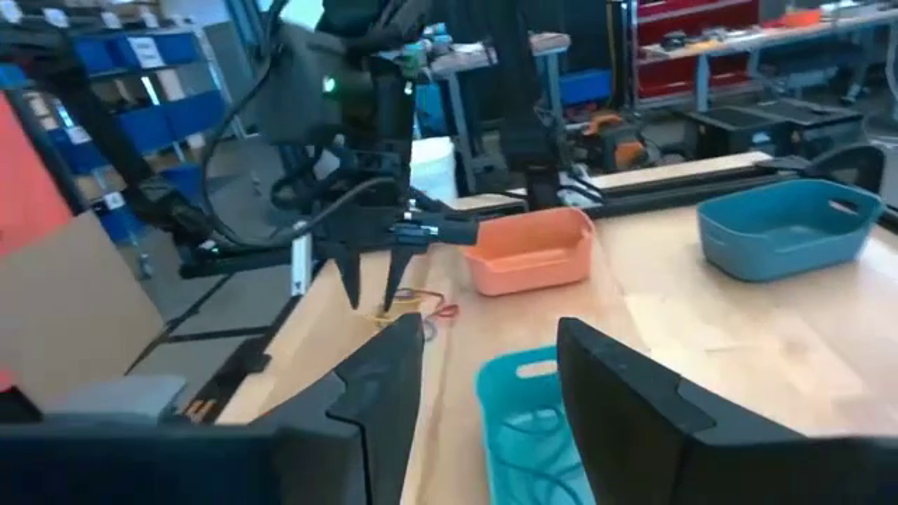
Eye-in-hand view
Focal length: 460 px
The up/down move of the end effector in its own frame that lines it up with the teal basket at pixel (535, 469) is 20 cm down.
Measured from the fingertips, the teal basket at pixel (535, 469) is 26 cm away.
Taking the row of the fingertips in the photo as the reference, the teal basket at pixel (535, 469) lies below it.
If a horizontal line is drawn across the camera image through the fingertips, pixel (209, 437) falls below it.
